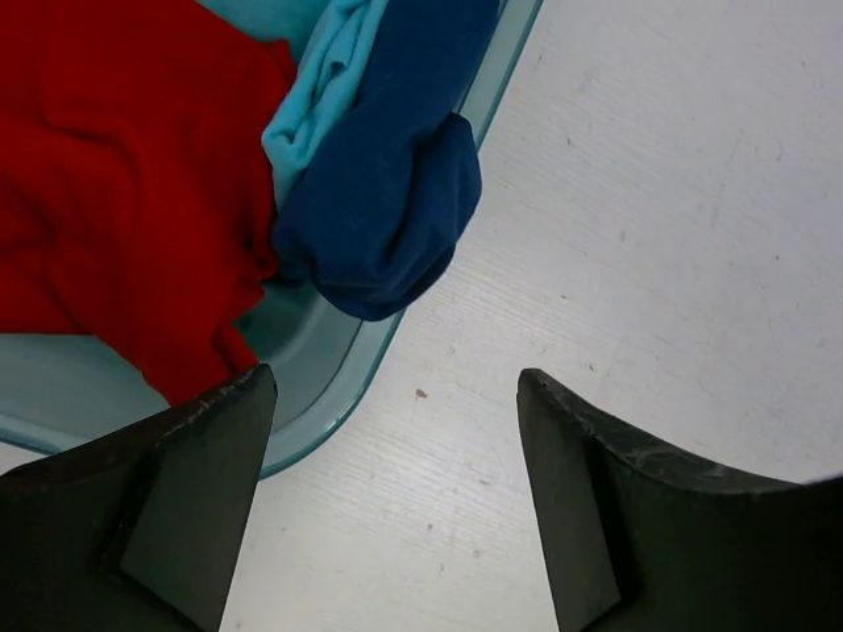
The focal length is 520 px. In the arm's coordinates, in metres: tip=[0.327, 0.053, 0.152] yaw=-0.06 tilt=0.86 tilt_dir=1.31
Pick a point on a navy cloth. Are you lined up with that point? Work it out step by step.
Navy cloth: at (373, 220)
Going straight down, the gripper lands at: (367, 357)
Offset right in the picture ≈ -0.003 m
Offset up in the picture ≈ 0.049 m
Picture right, in the arm's axes = (cos(yaw), sin(yaw)) = (cos(-0.06), sin(-0.06)) = (0.998, -0.060)
Picture up, in the arm's axes = (-sin(yaw), cos(yaw)) = (0.060, 0.998)
Move = offset right × picture right + offset up × picture up = -0.003 × (0.998, -0.060) + 0.049 × (0.060, 0.998) = (0.000, 0.049) m
Goal = tip + move = (0.327, 0.053) + (0.000, 0.049) = (0.327, 0.102) m
Length of the move = √(0.000² + 0.049²) = 0.049 m
Lined up (within 0.02 m)? 0.049 ≥ 0.02, so no
